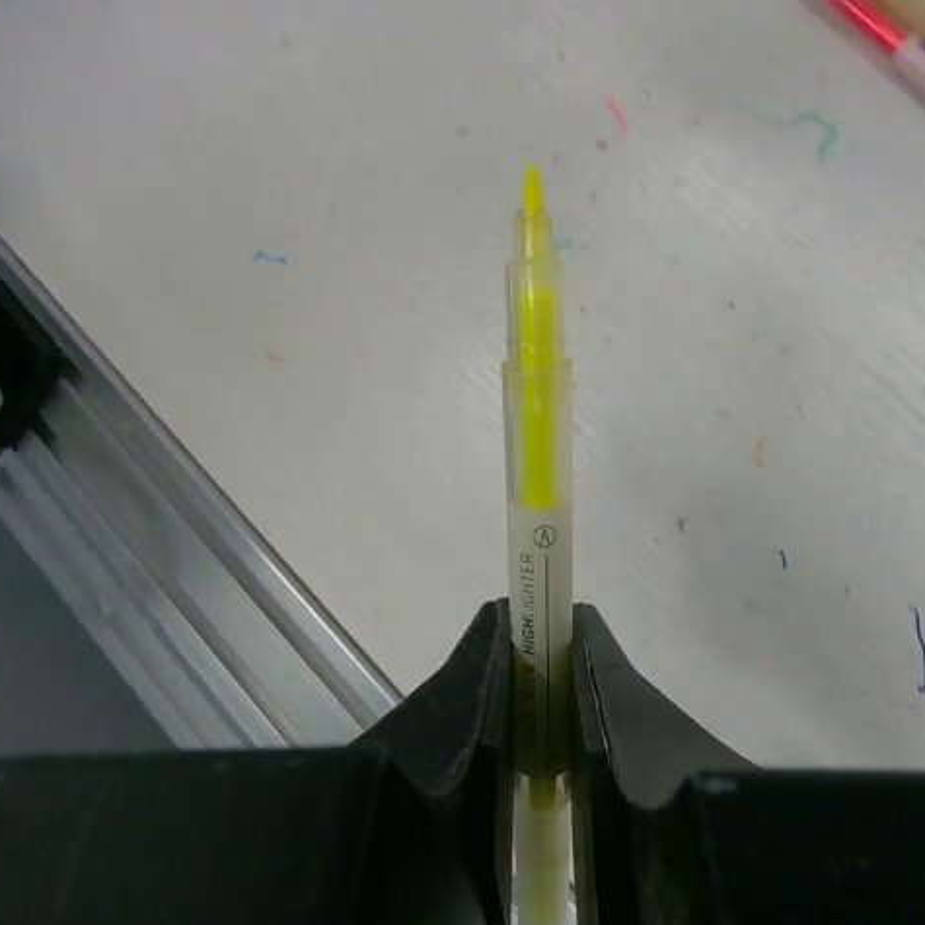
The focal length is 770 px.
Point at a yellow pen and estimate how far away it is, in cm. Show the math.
Position in the image: (536, 369)
Opposite edges: (509, 550), (572, 549)
Size in pixels = √((572 - 509)² + (550 - 549)²) = 63 px
Real size ≈ 1.2 cm
Depth = focal length × real size / size in pixels = 770 × 1.2 / 63 = 14.7 cm
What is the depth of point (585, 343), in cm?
24.7
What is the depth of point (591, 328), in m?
0.246
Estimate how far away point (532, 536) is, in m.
0.141
